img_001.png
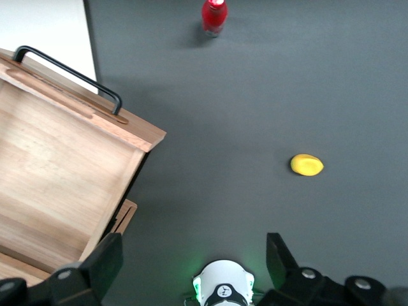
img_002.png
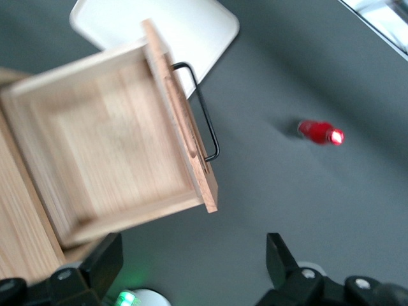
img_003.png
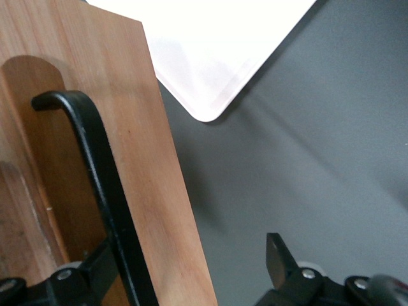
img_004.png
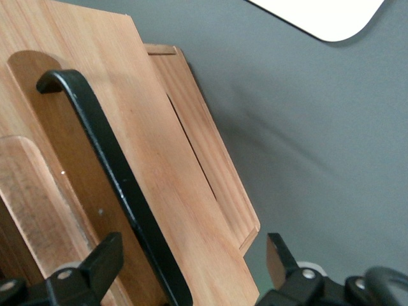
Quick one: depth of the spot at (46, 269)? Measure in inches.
5.2
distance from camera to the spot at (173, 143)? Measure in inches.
8.4
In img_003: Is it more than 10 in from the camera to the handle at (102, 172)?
No
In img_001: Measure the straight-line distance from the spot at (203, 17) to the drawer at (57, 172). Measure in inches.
16.4
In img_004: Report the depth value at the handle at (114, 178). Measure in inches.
5.1
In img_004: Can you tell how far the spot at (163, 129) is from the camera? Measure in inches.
8.2
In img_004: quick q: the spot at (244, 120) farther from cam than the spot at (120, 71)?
Yes
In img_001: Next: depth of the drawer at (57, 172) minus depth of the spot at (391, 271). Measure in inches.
-13.0
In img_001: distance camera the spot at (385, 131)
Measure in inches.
26.3
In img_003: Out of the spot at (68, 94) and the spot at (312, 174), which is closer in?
spot at (68, 94)
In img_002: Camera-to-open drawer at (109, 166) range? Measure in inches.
19.0
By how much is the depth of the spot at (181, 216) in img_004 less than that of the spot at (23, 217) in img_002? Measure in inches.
7.2
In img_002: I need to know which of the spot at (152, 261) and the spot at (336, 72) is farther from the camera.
spot at (152, 261)
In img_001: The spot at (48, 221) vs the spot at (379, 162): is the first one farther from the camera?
No
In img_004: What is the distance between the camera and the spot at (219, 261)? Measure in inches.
8.4
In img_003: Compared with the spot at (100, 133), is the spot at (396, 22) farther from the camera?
Yes
